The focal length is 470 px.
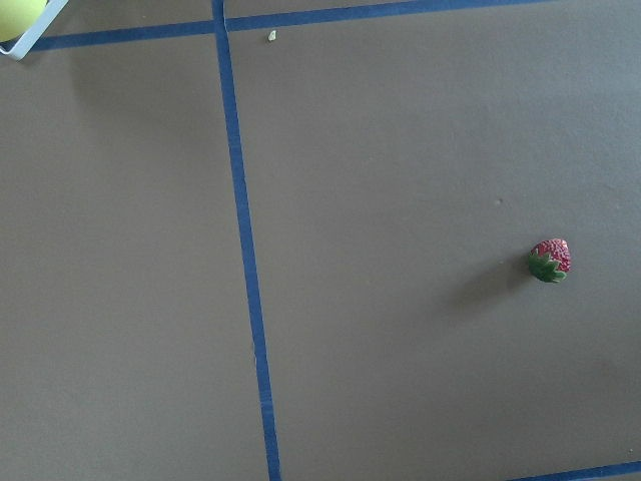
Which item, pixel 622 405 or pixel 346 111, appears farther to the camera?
pixel 622 405

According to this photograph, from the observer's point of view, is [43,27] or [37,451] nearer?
[43,27]

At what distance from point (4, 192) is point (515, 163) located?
39.8 cm

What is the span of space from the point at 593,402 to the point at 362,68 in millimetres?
332

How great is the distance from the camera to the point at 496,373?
38.2 cm

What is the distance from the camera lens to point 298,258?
368 mm

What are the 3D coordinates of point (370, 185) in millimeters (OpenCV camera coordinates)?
(39, -45, 367)

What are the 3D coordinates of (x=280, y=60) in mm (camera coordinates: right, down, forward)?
(-31, -140, 358)

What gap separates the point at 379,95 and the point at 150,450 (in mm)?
334

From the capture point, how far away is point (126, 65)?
35.3cm

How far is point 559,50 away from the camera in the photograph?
1.205 ft

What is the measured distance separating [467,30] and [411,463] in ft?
1.15

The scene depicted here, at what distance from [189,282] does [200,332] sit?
4.1cm

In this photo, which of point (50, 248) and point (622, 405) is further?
point (622, 405)

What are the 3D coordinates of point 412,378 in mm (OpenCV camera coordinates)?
(74, 110, 379)

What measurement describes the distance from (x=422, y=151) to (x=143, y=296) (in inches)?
9.68

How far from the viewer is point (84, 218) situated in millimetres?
358

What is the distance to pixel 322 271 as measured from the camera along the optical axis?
370 mm

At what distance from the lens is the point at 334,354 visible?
0.37m

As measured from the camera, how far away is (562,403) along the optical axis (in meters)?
0.39

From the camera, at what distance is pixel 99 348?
365 mm
